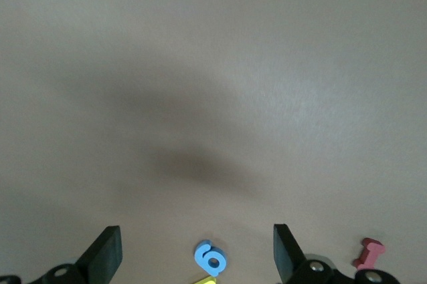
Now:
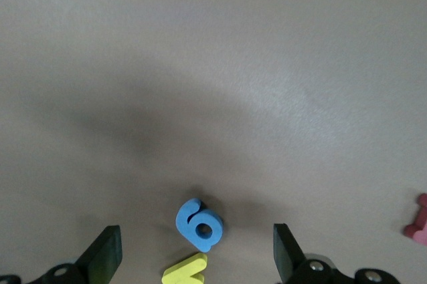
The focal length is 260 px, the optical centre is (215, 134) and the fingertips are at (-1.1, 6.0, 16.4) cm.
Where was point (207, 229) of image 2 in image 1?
[216, 261]
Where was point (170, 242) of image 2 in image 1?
[190, 269]
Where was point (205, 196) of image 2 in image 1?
[214, 239]
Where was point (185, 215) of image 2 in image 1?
[200, 252]
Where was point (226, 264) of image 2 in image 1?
out of view
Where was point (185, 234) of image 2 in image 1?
[200, 264]
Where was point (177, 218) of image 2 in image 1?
[195, 254]
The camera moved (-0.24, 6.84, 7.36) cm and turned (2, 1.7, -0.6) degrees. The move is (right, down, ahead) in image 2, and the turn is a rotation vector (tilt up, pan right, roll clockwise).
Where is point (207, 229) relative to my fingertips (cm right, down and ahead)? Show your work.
In image 1: (216, 261)
Lens distortion: small
Corrected for the turn = (216, 261) rotated by (-2, -1.7, 0.6) degrees = (207, 272)
Shift in y = 272 - 229 = 43 px
Pixels from centre = 272 - 134 = 138 px
Depth = (focal length × move down - pixels from centre × move ahead) / shift = (260 × 6.84 - 138 × 7.36) / 43 = (1778.4 - 1015.68) / 43 = 762.72 / 43 = 17.7 cm
Right of the camera = (x - centre x) × depth / focal length = (207 - 215) × 17.7 / 260 = -0.5 cm
Down from the camera = (y - centre y) × depth / focal length = (229 - 134) × 17.7 / 260 = 6.5 cm
Offset = (right, down, depth) - fingertips = (-0.5, 6.5, 17.7) - (-1.1, 6.0, 16.4) = (0.6, 0.5, 1.3) cm
Between the fingers? maybe
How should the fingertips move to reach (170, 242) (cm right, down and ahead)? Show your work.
In image 1: (190, 269)
Lens distortion: small
Corrected for the turn = (190, 269) rotated by (-2, -1.7, 0.6) degrees = (180, 281)
Shift in y = 281 - 242 = 39 px
Pixels from centre = 281 - 134 = 147 px
Depth = (focal length × move down - pixels from centre × move ahead) / shift = (260 × 6.84 - 147 × 7.36) / 39 = (1778.4 - 1081.92) / 39 = 696.48 / 39 = 17.9 cm
Right of the camera = (x - centre x) × depth / focal length = (170 - 215) × 17.9 / 260 = -3.1 cm
Down from the camera = (y - centre y) × depth / focal length = (242 - 134) × 17.9 / 260 = 7.4 cm
Offset = (right, down, depth) - fingertips = (-3.1, 7.4, 17.9) - (-1.1, 6.0, 16.4) = (-2.0, 1.4, 1.5) cm
Between the fingers? maybe
